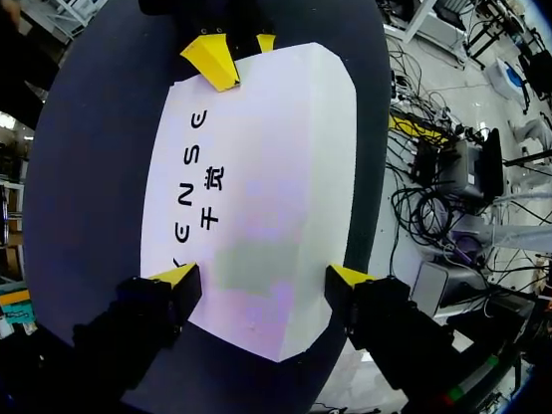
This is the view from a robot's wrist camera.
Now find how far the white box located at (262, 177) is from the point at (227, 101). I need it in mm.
I get 63 millimetres.
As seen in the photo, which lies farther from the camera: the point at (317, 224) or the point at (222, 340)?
I think the point at (222, 340).
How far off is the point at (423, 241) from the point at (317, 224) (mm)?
roughly 974 millimetres
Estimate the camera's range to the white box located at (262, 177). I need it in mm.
Somewhere near 104 millimetres.
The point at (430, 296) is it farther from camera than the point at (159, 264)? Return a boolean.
True
